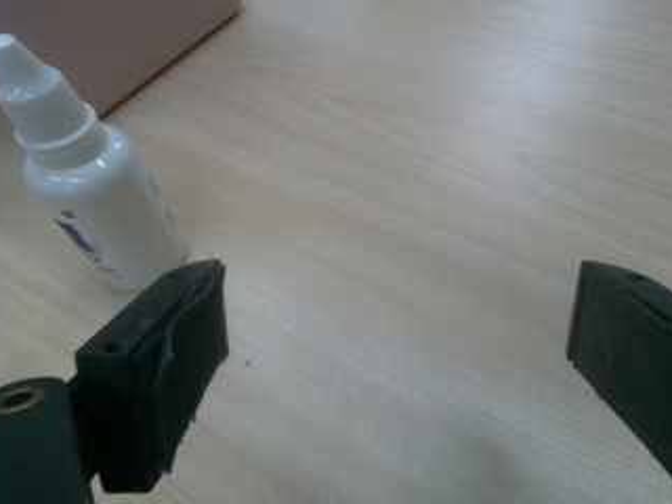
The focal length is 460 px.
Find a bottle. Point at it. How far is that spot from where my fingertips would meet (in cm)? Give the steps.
Where the fingertips would meet: at (390, 278), depth: about 11.2 cm
Bottle: at (89, 179), depth: about 12.3 cm
Ahead = object depth - fingertip depth = 12.3 - 11.2 = 1.1 cm
Right of the fingertips: about -8.1 cm
Down from the fingertips: about -2.6 cm
Total distance = sqrt(ahead^2 + right^2 + down^2) = sqrt(1.1^2 + (-8.1)^2 + (-2.6)^2) = 8.6 cm
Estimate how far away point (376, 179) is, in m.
0.20
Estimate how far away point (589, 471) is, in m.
0.13
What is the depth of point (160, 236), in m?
0.15
